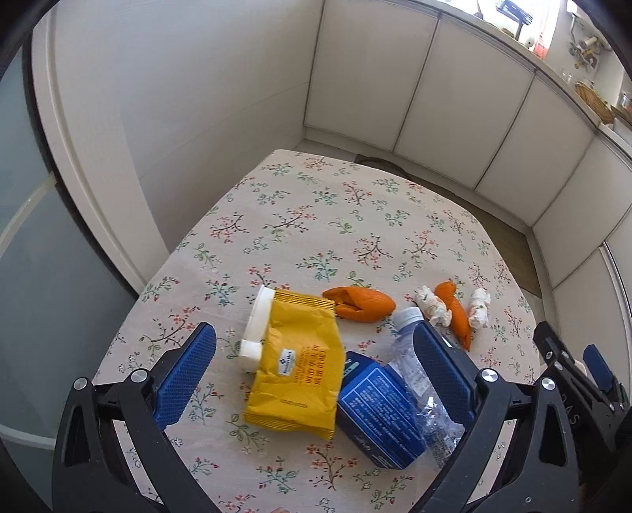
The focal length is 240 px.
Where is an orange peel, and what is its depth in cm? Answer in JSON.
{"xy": [361, 303], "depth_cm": 27.3}
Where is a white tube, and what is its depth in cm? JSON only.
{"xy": [258, 315], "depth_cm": 22.0}
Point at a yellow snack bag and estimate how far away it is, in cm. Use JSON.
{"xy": [300, 371], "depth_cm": 19.7}
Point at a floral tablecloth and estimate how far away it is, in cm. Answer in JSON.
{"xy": [316, 220], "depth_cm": 35.9}
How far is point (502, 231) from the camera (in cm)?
90.1
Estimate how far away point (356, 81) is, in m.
0.739
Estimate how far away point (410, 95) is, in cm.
71.1
